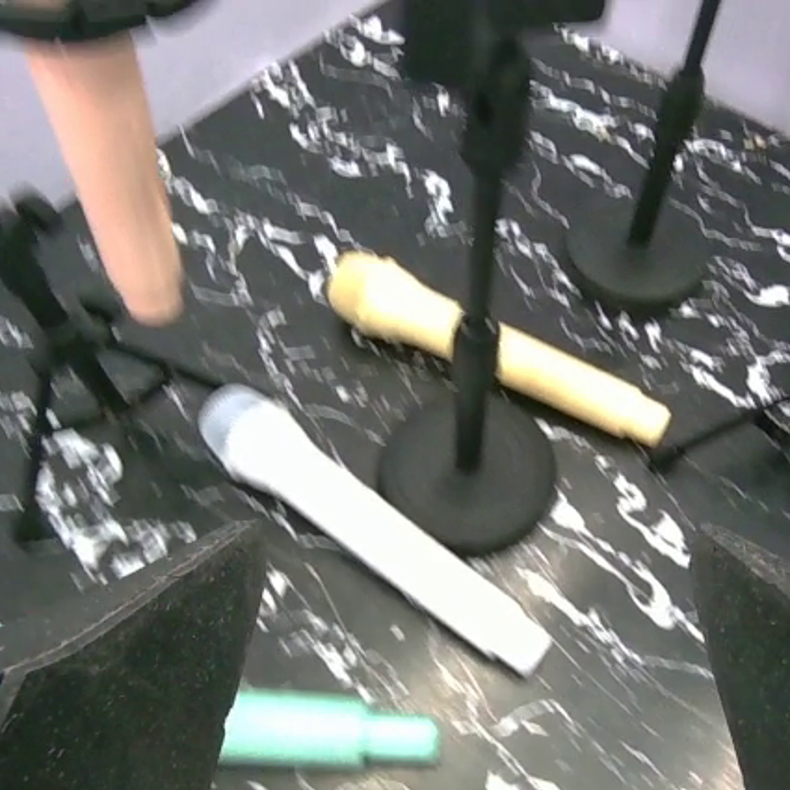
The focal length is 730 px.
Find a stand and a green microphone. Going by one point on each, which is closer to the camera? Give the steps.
Stand: at (638, 268), depth ≈ 52.3 cm
Green microphone: at (283, 729), depth ≈ 34.7 cm
Comparison: 34.7 < 52.3
Answer: green microphone
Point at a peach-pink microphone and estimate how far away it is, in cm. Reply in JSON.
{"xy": [88, 84], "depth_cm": 23.4}
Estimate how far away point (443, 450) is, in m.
0.45
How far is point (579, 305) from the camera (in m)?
0.52
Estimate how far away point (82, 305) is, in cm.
38.2
